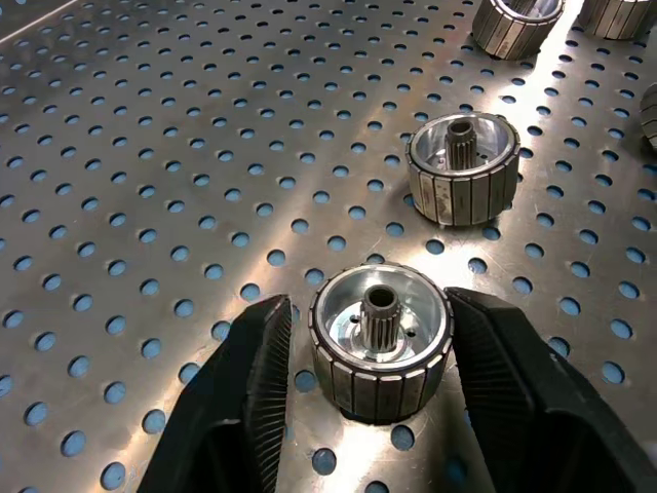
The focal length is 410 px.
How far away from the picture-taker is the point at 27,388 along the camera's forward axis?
115 mm

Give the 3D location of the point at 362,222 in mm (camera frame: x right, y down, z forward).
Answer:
(13, -10, 147)

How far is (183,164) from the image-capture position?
0.541 feet

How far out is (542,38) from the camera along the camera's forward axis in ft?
0.626

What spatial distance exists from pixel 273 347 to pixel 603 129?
0.167m

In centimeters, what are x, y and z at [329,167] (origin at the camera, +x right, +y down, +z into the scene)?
(0.1, -3.3, 16.2)

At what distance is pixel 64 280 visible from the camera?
0.444ft

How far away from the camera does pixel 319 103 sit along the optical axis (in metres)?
0.185

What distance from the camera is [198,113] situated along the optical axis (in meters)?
0.183

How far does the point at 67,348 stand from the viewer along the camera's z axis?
0.122 meters

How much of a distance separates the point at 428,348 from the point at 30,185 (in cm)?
16.4

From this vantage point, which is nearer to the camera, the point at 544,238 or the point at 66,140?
the point at 544,238

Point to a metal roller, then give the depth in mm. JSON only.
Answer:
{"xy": [380, 340], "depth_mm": 98}

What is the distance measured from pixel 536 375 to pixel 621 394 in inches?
2.65

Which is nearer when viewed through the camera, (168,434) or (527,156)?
(168,434)

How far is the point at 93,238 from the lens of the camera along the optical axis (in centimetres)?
14.5

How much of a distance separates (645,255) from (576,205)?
0.089 feet

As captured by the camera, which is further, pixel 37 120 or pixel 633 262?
pixel 37 120
